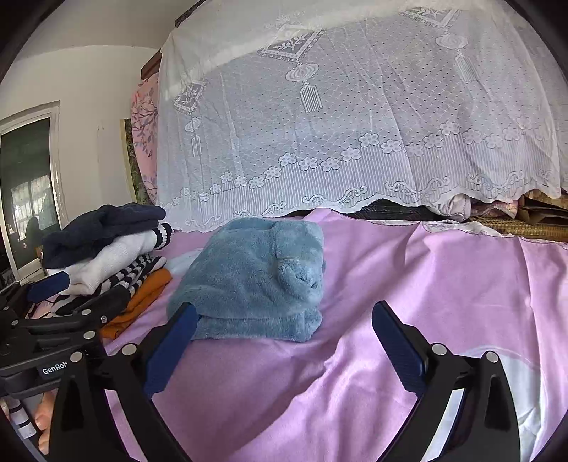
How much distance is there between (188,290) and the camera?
0.218 metres

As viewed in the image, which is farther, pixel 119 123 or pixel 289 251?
pixel 119 123

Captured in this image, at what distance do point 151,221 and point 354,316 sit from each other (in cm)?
35.9

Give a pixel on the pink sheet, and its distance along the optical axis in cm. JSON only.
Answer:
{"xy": [426, 284], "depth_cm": 25.5}

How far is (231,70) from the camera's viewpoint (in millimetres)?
545

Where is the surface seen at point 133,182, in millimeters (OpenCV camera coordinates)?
(-1127, -443, 1292)

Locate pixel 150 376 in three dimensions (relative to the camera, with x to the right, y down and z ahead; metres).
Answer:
(-0.050, 0.050, 0.058)

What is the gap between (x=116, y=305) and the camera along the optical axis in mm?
108

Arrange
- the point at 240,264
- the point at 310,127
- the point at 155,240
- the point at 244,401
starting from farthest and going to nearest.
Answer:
the point at 310,127 > the point at 155,240 > the point at 240,264 > the point at 244,401

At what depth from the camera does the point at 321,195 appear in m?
0.580

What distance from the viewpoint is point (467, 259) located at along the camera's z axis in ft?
0.862

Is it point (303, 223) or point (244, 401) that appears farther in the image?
point (303, 223)

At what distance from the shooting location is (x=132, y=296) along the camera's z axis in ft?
0.891

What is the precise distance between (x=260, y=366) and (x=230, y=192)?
1.939 ft

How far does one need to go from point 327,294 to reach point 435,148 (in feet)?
1.400

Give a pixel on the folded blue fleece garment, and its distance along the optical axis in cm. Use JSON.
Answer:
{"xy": [256, 277], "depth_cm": 22.6}

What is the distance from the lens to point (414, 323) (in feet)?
0.682

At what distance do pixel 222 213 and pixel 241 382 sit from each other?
1.976 feet

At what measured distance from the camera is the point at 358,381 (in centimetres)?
15.2
